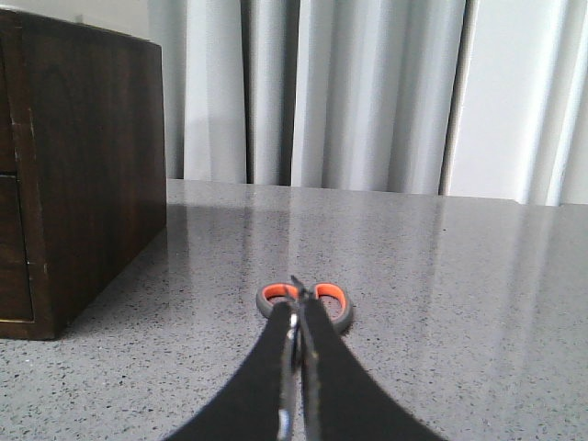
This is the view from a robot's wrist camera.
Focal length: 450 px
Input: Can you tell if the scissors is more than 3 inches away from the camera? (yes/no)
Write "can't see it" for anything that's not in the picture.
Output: yes
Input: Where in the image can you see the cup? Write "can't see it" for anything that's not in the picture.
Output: can't see it
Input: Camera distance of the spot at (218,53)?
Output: 27.4 inches
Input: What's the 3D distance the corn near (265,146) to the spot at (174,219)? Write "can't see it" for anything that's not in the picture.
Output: can't see it
